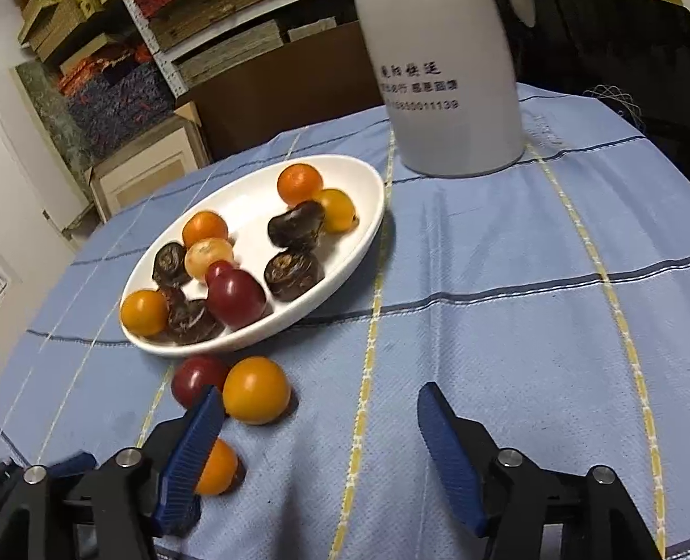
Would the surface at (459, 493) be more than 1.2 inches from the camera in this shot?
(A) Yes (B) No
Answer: (A)
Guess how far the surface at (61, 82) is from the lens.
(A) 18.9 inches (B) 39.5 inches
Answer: (B)
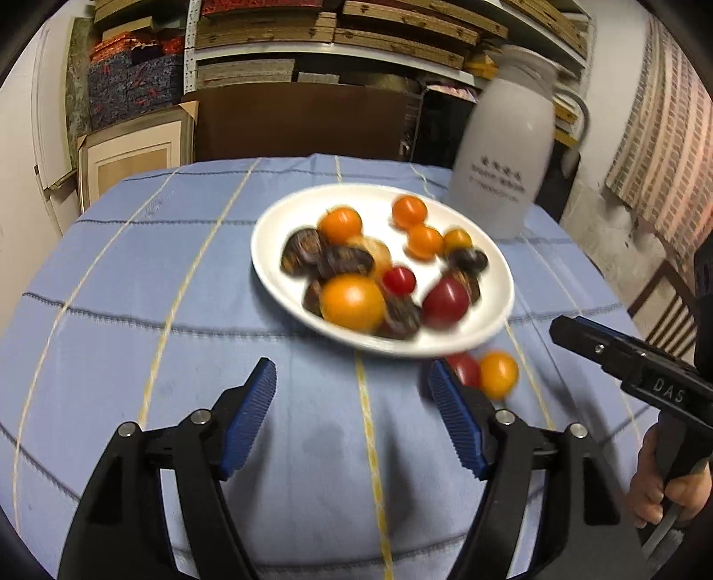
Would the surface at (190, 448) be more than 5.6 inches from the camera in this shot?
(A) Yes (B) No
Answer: (B)
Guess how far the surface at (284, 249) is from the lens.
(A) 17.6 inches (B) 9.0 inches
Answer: (B)
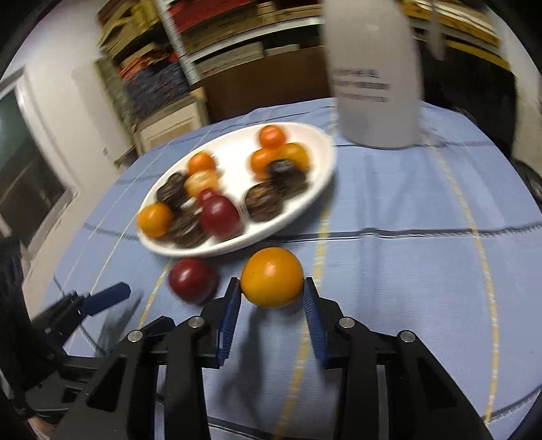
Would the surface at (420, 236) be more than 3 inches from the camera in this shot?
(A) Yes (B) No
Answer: (A)
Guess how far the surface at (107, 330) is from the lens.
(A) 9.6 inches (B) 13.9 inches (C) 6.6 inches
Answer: (C)
